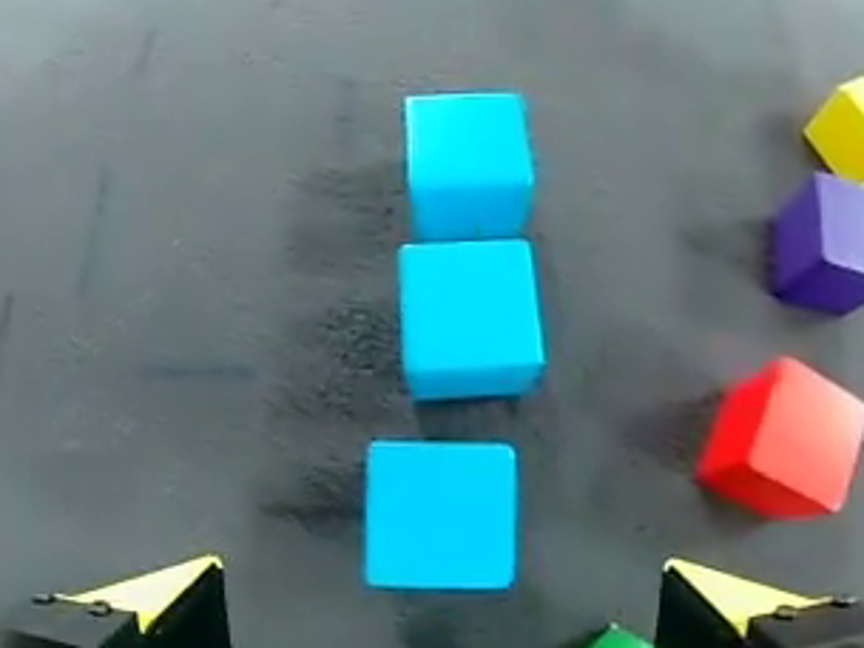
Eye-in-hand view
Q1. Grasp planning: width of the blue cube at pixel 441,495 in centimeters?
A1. About 3.1 centimetres

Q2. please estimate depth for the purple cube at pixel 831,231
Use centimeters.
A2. About 13.7 centimetres

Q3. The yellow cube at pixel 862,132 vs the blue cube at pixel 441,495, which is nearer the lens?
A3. The blue cube

